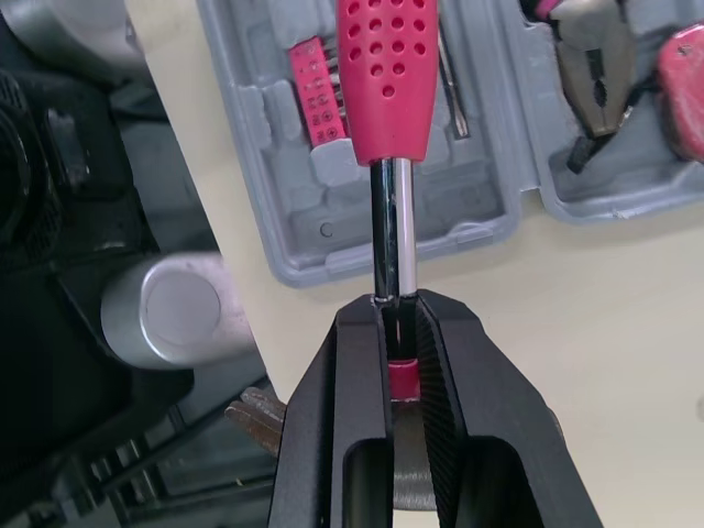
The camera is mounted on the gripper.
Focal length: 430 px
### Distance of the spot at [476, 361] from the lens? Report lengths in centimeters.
6.9

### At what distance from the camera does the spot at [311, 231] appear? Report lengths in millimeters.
216

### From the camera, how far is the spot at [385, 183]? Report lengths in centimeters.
10.0

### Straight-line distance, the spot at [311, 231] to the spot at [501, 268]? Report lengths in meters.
0.093

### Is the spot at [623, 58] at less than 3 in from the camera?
no

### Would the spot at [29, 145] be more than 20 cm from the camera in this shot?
yes

